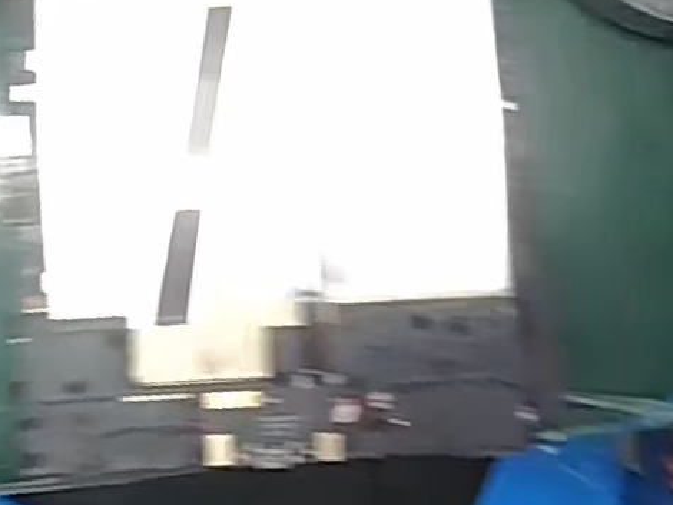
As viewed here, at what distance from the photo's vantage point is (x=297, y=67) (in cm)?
27.6

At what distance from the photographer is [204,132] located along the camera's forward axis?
0.887 feet

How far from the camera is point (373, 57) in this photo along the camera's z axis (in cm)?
27.9

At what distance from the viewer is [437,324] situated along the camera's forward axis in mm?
274

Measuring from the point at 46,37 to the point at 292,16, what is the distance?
75mm

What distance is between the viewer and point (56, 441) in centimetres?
26.8

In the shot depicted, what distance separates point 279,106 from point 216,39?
0.028 meters

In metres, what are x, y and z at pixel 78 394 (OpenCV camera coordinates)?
(-0.075, 0.041, 0.269)

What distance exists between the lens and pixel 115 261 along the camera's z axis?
27.1cm

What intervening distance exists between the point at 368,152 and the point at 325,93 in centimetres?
2.2

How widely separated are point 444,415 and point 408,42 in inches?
4.35

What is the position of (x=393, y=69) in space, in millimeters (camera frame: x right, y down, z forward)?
(17, -56, 279)

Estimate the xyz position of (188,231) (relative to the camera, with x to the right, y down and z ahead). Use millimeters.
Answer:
(-44, -7, 272)

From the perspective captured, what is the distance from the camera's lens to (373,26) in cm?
27.9

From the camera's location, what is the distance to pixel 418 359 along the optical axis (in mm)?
275

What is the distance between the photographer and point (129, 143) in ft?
0.885

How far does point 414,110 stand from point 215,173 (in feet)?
0.208
